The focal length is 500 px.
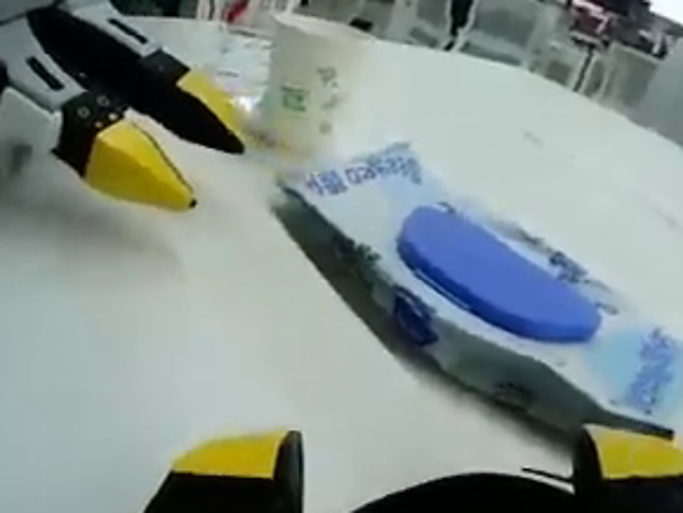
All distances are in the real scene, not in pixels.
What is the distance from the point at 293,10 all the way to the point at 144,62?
6.73 inches

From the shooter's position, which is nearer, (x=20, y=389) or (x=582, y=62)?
(x=20, y=389)

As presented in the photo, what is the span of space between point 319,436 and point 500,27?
10.523ft

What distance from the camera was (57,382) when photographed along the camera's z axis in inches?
5.58

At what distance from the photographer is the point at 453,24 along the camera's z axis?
10.059 feet

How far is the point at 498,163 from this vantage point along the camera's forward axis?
1.365ft

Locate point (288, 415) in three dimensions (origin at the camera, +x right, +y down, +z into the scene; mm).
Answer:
(-18, 51, 156)

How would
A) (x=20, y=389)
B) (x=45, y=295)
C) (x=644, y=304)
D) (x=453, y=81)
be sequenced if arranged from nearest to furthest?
(x=20, y=389) → (x=45, y=295) → (x=644, y=304) → (x=453, y=81)

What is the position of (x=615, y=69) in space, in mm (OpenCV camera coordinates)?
(1622, -1126, 2546)

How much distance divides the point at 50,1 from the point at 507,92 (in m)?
0.712

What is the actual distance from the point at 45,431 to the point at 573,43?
13.074 feet

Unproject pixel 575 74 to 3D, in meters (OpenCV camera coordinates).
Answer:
(1.697, -1.346, 3.239)

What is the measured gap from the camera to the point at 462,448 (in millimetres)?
156

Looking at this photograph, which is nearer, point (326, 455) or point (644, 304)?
point (326, 455)

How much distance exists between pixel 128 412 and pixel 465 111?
511 millimetres

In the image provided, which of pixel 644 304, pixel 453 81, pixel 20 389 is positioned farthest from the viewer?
pixel 453 81

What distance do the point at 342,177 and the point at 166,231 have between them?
9.9 centimetres

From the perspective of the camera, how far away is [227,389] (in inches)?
6.28

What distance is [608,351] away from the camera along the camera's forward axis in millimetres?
194

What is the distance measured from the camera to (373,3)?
440.1cm

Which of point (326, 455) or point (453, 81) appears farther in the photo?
point (453, 81)

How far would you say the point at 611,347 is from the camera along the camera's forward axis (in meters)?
0.197

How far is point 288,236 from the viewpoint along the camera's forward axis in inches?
9.70
